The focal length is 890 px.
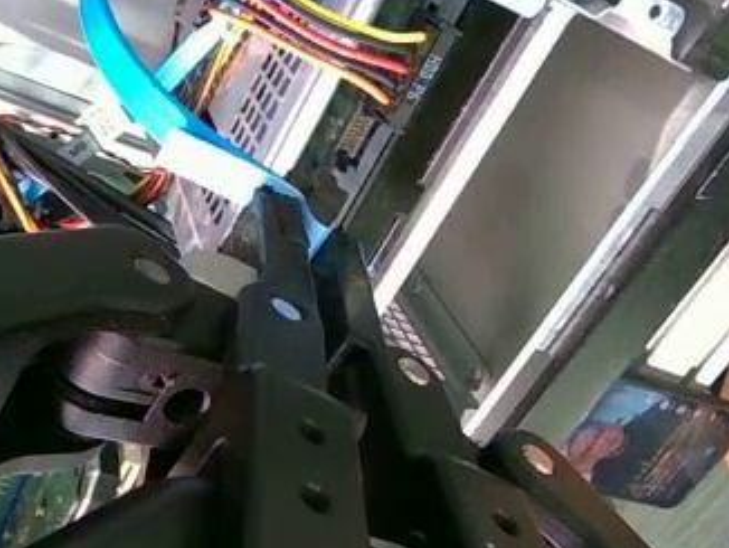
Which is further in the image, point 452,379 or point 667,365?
point 667,365

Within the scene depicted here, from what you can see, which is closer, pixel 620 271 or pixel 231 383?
pixel 231 383

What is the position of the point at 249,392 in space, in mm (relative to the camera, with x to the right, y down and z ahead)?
(-12, 13, 94)

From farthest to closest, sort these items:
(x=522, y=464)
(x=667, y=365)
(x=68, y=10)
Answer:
(x=667, y=365)
(x=68, y=10)
(x=522, y=464)

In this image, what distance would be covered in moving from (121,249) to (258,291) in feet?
0.07

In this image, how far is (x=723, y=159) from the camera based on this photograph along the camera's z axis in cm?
21.7

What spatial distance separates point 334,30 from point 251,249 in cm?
6.5

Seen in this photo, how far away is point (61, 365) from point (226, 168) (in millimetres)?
72

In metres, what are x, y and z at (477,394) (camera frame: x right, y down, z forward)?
(0.033, 0.037, 0.273)

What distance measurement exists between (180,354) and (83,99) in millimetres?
253

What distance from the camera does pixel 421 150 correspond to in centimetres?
21.4

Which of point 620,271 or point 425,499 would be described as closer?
point 425,499

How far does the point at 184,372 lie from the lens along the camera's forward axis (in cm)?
10.9

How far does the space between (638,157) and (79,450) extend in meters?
0.19

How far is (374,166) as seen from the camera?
213 mm

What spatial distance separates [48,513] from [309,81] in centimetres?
23.3

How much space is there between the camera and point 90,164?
11.37 inches

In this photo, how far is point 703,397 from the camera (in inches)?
21.11

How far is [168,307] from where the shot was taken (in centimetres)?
10.7

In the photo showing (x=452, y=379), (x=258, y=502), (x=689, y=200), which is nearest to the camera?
(x=258, y=502)

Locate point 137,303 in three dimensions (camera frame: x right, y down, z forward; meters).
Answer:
(-0.027, 0.003, 0.102)

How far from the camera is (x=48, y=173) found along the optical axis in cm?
27.3

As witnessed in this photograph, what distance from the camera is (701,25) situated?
0.681ft
